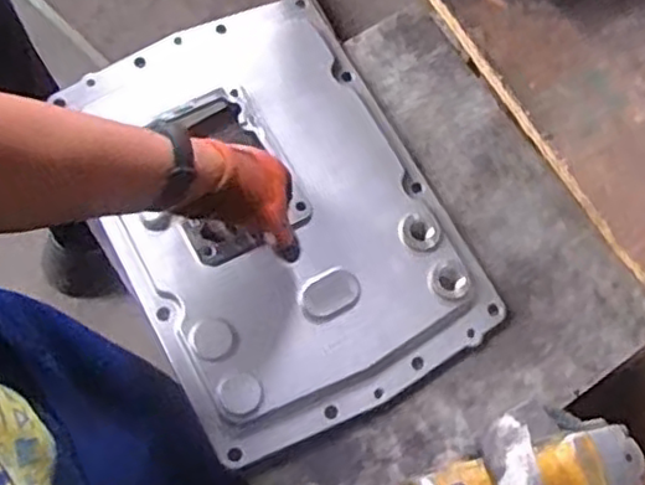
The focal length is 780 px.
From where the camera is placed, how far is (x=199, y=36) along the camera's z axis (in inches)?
30.41

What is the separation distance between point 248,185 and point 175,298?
0.159 metres

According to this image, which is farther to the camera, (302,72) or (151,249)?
(302,72)

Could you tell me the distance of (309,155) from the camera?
0.725m

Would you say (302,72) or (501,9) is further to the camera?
(302,72)

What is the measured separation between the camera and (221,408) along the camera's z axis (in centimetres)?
64.8

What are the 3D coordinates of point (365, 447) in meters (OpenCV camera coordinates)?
(0.036, 0.175, 0.677)

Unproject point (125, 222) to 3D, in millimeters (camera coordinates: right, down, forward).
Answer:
(-171, -17, 676)

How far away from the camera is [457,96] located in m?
0.794

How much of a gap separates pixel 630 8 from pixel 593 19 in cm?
3.8

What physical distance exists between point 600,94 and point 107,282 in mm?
681

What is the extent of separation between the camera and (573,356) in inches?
28.33

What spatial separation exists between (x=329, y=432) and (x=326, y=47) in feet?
1.211

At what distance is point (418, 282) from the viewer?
2.292 ft

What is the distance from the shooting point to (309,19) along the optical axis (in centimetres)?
79.4

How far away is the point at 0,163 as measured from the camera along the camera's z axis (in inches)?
17.22

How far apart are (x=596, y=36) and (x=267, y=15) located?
31.5 centimetres

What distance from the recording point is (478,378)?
0.705 meters

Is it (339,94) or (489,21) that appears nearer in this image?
(489,21)

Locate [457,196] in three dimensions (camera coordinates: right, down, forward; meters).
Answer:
(0.130, -0.045, 0.757)

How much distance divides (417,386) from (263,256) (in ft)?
0.578
